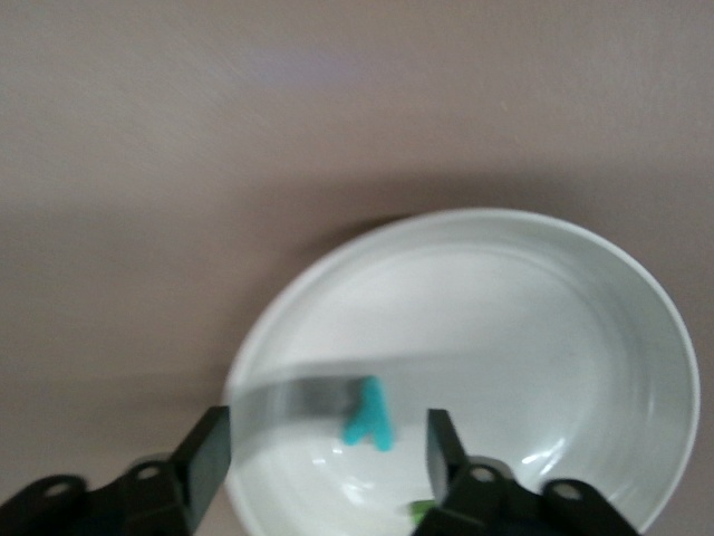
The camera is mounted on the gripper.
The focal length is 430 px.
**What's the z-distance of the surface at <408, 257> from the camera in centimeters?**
17.3

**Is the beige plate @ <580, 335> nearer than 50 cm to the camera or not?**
Yes

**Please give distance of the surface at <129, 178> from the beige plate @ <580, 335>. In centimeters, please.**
19.9

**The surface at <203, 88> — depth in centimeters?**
16.3

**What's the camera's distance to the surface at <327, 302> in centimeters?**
17.4

